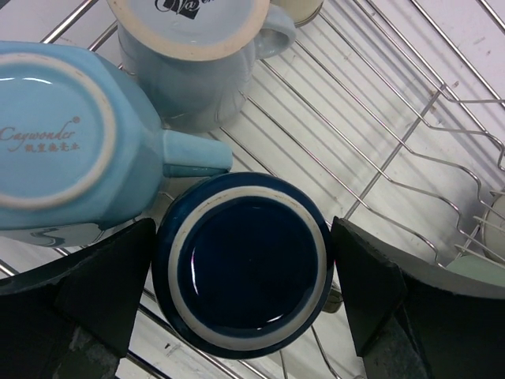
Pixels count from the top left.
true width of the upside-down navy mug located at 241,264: 7.7 centimetres
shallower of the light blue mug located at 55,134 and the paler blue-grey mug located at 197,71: The light blue mug
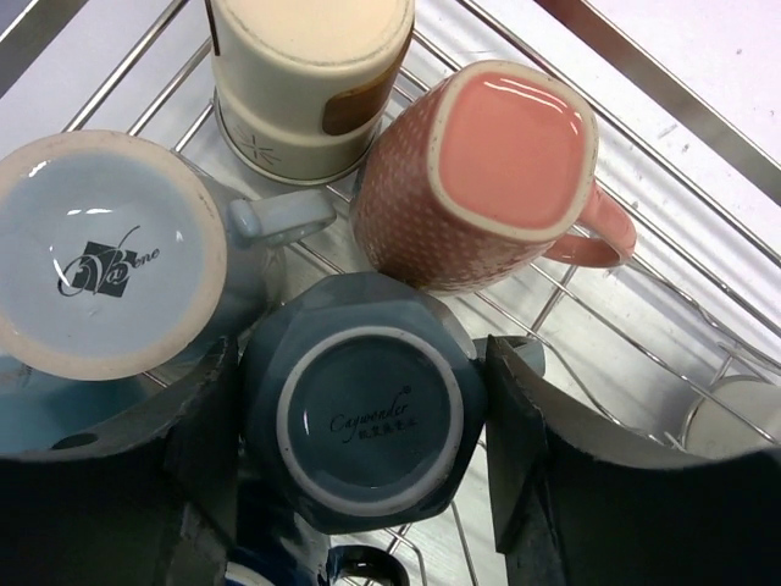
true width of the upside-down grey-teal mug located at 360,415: 6.3 centimetres
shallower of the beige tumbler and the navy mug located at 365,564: The beige tumbler
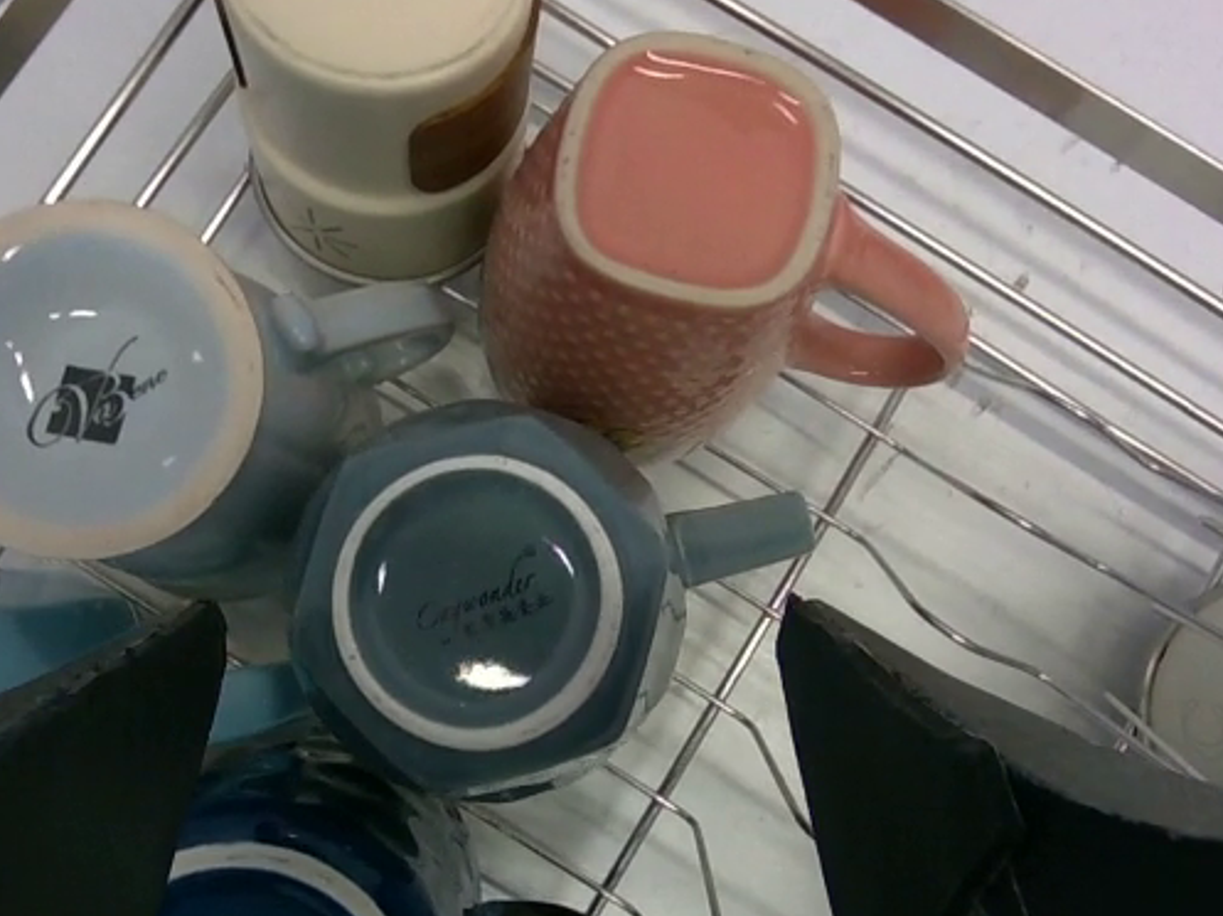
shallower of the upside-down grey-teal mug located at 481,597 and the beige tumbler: The upside-down grey-teal mug
